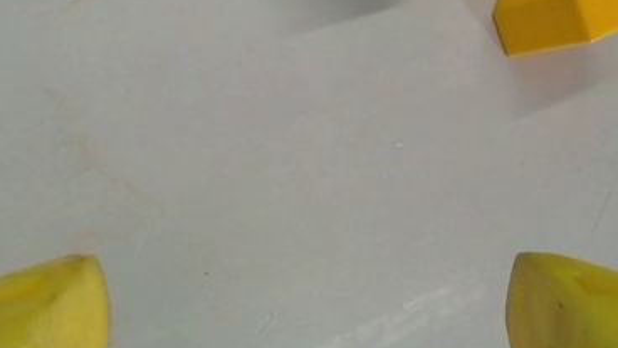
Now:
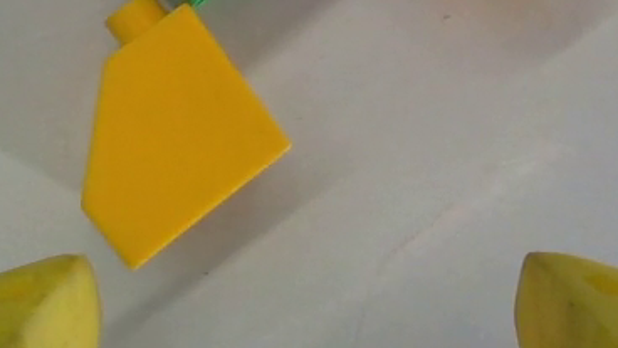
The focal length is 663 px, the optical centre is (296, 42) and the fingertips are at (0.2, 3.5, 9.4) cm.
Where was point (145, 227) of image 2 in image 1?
[601, 16]
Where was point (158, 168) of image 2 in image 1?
out of view
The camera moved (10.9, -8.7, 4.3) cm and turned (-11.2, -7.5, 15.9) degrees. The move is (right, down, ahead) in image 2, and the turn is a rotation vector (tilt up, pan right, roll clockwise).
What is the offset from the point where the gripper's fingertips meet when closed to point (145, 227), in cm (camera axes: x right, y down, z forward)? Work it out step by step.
Same point in image 1: (601, 16)
Lens distortion: small
Corrected for the turn = (601, 16) rotated by (11.2, 7.5, -15.9) degrees = (688, -229)
Shift in x = 688 - 145 = 543 px
Pixels from centre = 688 - 296 = 392 px
Depth = (focal length * move right - pixels from centre * move ahead) / shift = (663 * 10.9 - 392 * 4.3) / 543 = (7226.7 - 1685.6) / 543 = 5541.1 / 543 = 10.2 cm
Right of the camera = (x - centre x) * depth / focal length = (145 - 296) * 10.2 / 663 = -2.3 cm
Down from the camera = (y - centre y) * depth / focal length = (227 - 42) * 10.2 / 663 = 2.8 cm
From the fingertips = (right, down, depth) - fingertips = (-2.3, 2.8, 10.2) - (0.2, 3.5, 9.4) = (-2.5, -0.7, 0.8) cm
Would the fingertips close on that exact spot? maybe
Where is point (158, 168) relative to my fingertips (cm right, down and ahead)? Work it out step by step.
Same point in image 1: out of view, so can't triangulate
Depth by eye: about 10.2 cm
Right of the camera = (x - centre x) * depth / focal length = (158 - 296) * 10.2 / 663 = -2.1 cm
Down from the camera = (y - centre y) * depth / focal length = (168 - 42) * 10.2 / 663 = 1.9 cm
From the fingertips = (right, down, depth) - fingertips = (-2.1, 1.9, 10.2) - (0.2, 3.5, 9.4) = (-2.3, -1.6, 0.8) cm
Would the fingertips close on that exact spot? maybe
